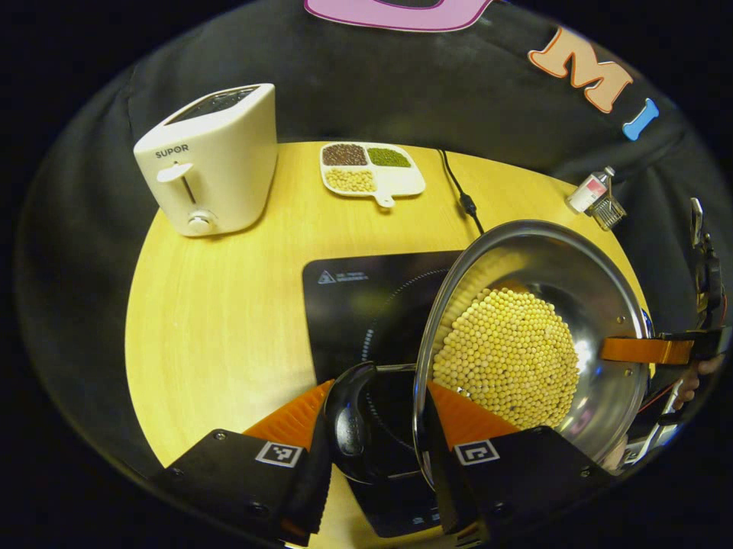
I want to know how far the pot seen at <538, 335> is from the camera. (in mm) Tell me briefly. Estimated at 179 millimetres.
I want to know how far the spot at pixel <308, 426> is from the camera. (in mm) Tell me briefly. Estimated at 85 millimetres.
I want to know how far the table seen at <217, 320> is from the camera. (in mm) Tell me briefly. Estimated at 202 millimetres.
